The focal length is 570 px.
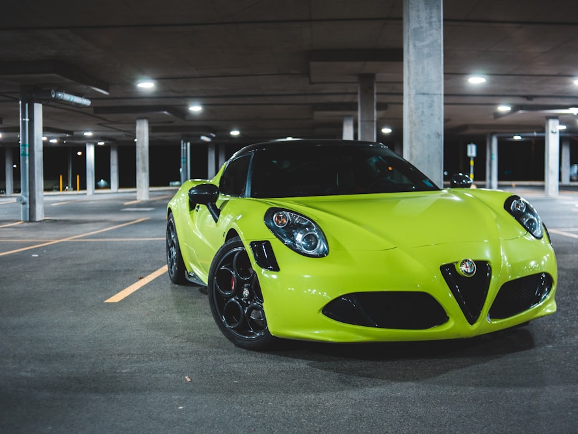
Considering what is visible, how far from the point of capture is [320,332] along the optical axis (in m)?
3.01

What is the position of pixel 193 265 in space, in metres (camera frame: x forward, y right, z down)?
(4.89, -0.82, 0.42)

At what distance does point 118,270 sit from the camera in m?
6.73

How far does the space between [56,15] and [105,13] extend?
87cm

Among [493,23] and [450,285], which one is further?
[493,23]

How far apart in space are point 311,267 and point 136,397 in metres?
1.07

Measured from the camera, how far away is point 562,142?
48419 mm

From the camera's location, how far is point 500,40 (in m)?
11.9

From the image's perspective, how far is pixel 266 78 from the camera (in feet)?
53.7

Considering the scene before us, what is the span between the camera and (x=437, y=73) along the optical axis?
788 centimetres

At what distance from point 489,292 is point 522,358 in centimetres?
54

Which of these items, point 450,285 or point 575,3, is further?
point 575,3

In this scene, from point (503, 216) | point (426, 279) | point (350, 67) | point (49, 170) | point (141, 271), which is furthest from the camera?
point (49, 170)

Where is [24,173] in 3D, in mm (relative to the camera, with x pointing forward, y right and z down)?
(15785, -7300, -1202)

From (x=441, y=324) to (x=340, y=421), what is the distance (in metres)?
0.85

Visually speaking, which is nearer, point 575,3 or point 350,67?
point 575,3

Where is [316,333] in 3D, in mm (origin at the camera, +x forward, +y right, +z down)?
(3016, 147, 613)

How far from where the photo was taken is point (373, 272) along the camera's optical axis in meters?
2.95

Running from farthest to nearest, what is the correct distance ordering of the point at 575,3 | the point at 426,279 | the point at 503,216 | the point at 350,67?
the point at 350,67, the point at 575,3, the point at 503,216, the point at 426,279

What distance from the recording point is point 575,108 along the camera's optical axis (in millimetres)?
23897

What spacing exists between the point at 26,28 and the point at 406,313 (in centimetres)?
1016

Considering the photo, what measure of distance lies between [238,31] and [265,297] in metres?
8.85

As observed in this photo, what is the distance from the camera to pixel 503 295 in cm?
311
